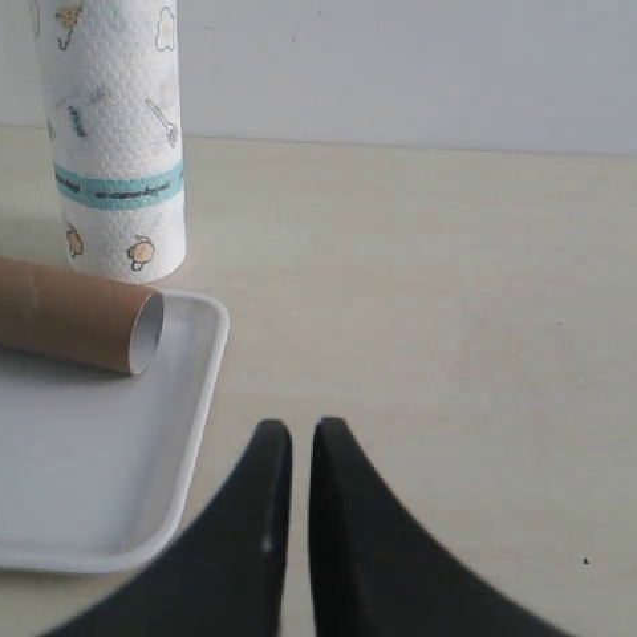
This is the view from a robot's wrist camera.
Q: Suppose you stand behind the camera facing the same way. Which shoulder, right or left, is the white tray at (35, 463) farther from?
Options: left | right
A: right
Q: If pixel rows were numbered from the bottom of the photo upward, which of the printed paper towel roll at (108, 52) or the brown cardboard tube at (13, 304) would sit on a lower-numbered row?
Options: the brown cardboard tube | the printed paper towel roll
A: the brown cardboard tube
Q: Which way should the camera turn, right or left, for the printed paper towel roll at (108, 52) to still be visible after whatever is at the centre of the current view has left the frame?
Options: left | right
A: left
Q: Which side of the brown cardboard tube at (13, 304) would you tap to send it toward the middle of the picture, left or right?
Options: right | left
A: left
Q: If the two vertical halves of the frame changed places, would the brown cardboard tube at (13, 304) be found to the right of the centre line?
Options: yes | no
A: yes
